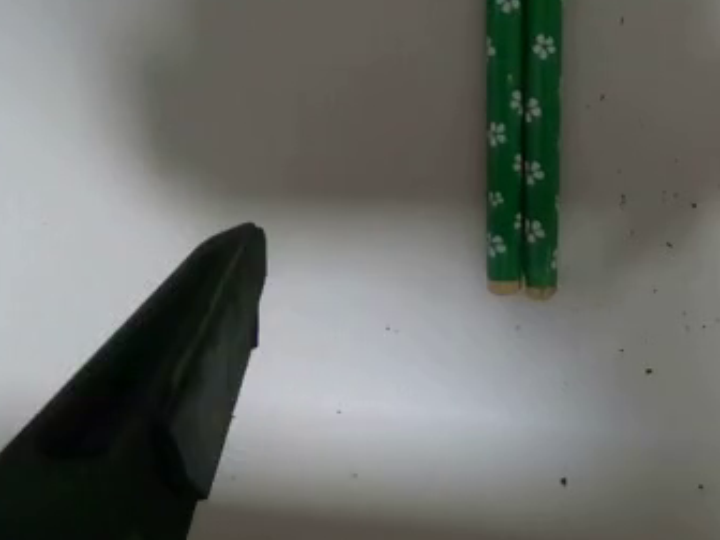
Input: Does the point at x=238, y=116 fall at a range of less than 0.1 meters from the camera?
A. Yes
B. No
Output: B
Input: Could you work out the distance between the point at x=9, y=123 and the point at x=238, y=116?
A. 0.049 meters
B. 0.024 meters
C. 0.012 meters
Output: A
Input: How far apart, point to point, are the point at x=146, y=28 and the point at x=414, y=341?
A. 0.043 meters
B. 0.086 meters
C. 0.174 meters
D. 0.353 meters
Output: B
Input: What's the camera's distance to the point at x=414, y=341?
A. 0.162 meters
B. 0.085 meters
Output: A
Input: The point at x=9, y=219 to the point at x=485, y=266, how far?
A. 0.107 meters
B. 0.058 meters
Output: A
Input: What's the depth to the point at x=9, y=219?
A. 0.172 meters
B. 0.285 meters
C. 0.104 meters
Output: A
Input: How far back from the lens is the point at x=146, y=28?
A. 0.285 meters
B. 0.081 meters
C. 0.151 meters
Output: C
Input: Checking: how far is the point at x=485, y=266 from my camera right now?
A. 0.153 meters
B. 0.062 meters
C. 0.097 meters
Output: A
